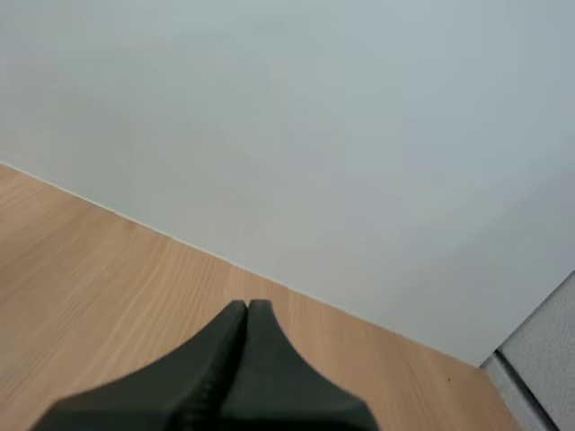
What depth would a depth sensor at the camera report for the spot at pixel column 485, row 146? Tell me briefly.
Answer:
Roughly 0.385 meters.
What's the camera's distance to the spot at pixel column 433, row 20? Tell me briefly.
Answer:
Roughly 0.334 meters.
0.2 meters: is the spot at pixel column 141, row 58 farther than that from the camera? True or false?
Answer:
true
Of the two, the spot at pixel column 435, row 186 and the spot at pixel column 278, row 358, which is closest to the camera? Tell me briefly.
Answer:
The spot at pixel column 278, row 358 is closest.
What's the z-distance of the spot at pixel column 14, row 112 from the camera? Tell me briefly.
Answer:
I'd say 0.370 meters.
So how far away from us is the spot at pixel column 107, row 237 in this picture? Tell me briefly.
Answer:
0.376 meters from the camera.
